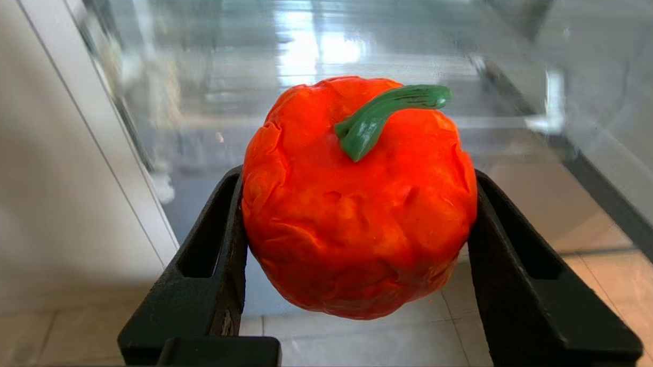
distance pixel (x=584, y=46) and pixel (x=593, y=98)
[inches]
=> Straight line: 2.1in.
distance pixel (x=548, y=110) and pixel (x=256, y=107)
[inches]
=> Straight line: 14.5in.
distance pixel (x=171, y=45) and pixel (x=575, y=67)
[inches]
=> Straight line: 19.9in.
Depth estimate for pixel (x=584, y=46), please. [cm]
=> Roughly 34.4cm.
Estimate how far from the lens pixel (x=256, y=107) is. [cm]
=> Depth: 48.9cm.
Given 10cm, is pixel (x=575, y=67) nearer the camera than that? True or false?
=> false
